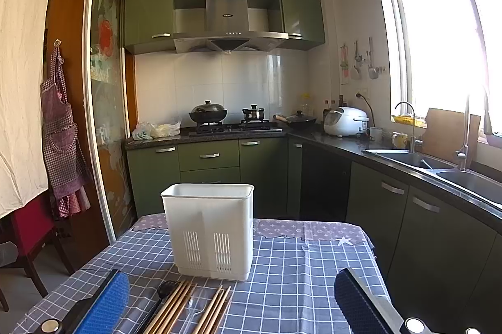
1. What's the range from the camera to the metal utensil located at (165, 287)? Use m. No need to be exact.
Somewhere near 0.41 m.
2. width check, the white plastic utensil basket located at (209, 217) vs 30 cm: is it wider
no
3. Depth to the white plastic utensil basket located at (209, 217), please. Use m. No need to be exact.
Maybe 0.39 m.
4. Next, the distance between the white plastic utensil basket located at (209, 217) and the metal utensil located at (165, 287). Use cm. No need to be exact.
I'd say 15 cm.
